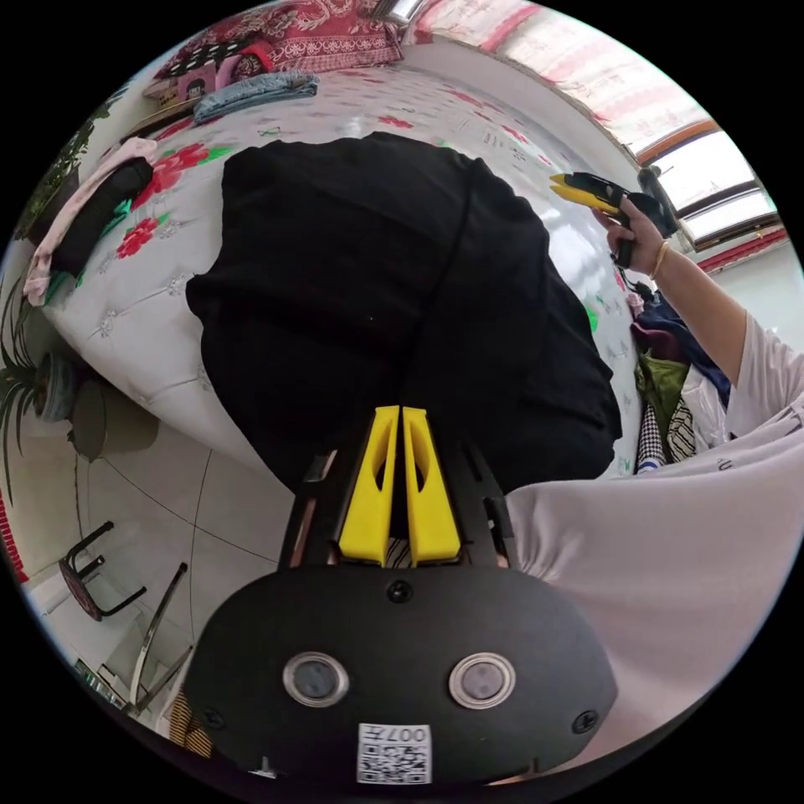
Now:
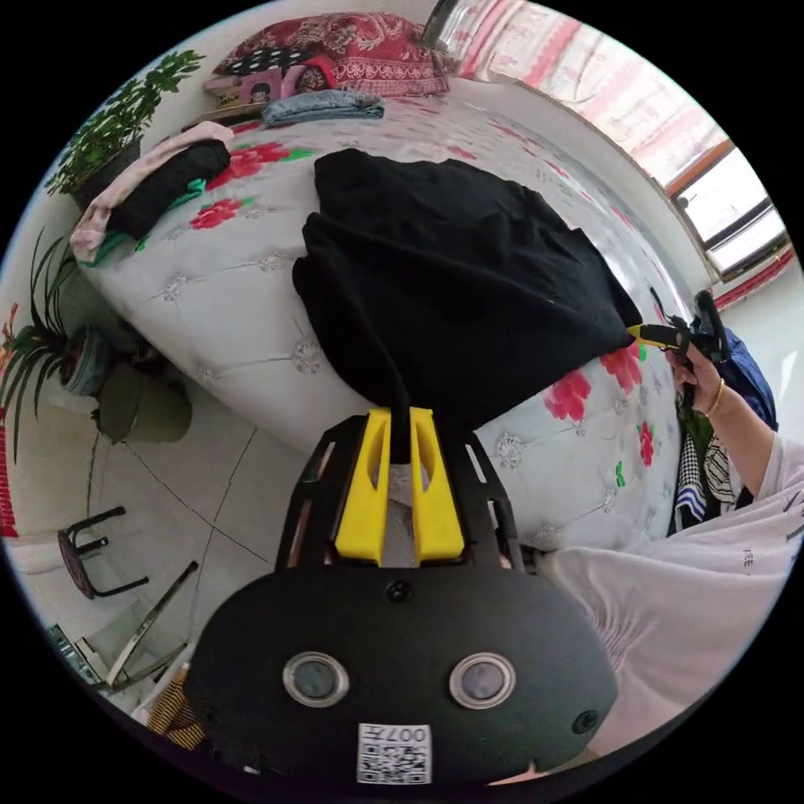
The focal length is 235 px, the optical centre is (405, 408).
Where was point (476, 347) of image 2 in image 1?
[369, 340]
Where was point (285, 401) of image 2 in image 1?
[202, 417]
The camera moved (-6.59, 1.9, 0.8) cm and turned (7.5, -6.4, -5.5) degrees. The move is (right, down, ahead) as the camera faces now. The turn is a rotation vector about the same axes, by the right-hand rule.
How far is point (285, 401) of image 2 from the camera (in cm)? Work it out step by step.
Same point in image 1: (202, 417)
Lens distortion: too large to triangulate
Depth ≈ 16.7 cm
